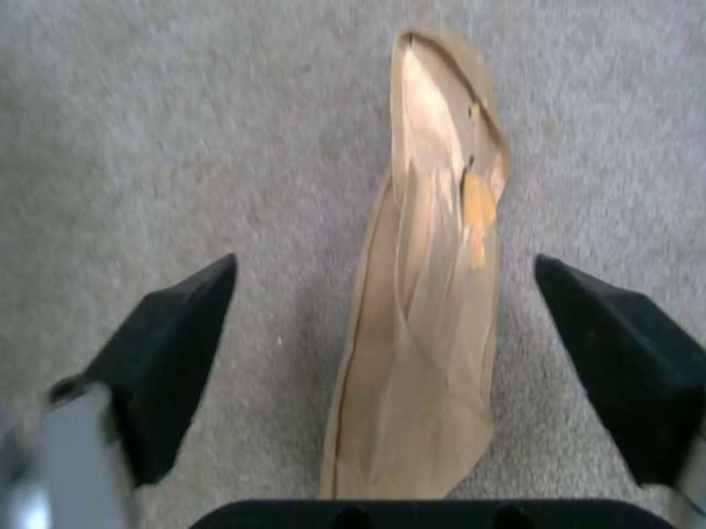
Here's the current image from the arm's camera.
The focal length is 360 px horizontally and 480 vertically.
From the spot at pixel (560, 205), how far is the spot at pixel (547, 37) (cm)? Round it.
10 cm
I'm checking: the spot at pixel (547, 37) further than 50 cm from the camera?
nope
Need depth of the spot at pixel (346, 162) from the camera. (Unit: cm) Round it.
19 cm
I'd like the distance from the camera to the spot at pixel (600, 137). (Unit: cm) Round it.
21 cm
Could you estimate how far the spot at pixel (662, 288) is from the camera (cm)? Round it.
17 cm
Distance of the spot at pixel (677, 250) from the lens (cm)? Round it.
18 cm
